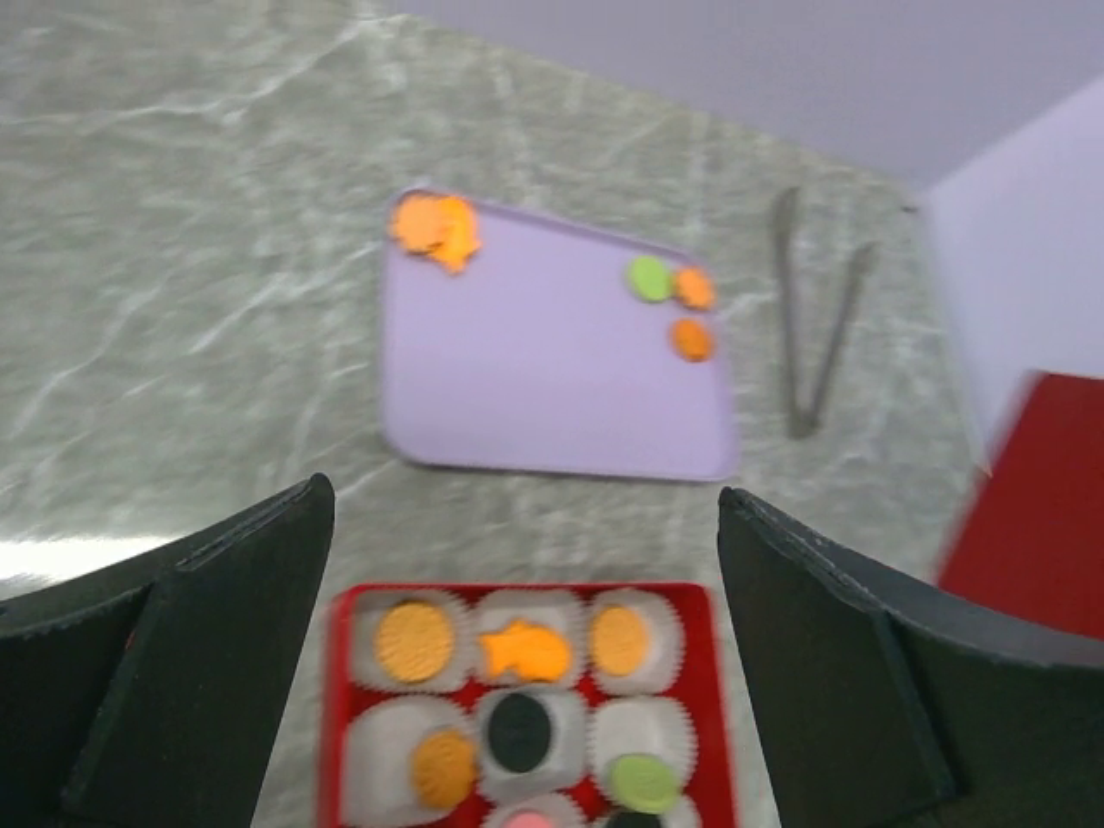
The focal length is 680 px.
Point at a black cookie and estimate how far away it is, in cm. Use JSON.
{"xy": [520, 725], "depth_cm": 42.6}
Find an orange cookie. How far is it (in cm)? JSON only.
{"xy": [416, 637], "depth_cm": 41.3}
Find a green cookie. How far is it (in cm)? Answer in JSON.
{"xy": [646, 785], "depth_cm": 43.6}
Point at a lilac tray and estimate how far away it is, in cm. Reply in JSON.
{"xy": [526, 363], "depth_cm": 52.6}
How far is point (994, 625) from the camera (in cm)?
7.6
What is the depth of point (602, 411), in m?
0.545
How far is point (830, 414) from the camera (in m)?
0.670
